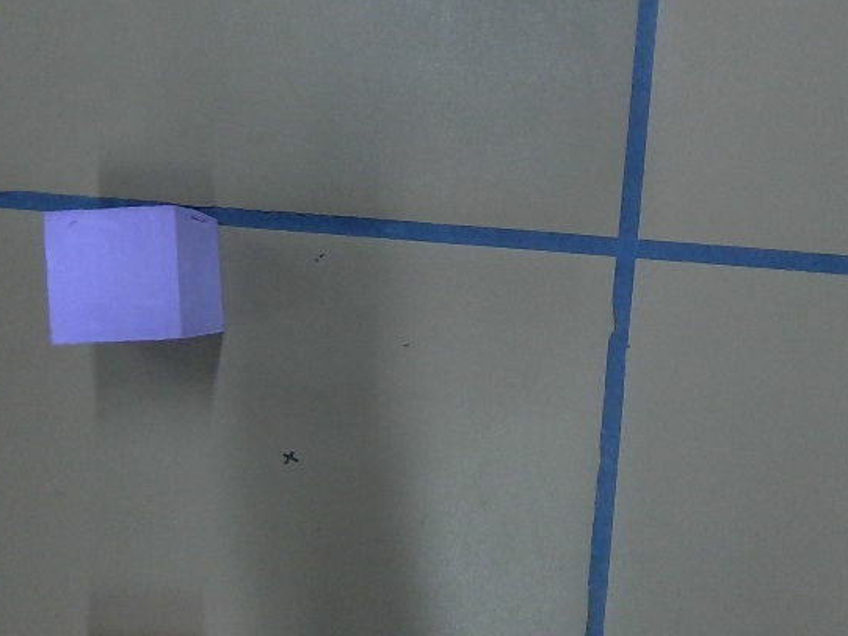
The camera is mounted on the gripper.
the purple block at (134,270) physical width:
8 centimeters
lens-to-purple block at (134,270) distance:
32 centimeters
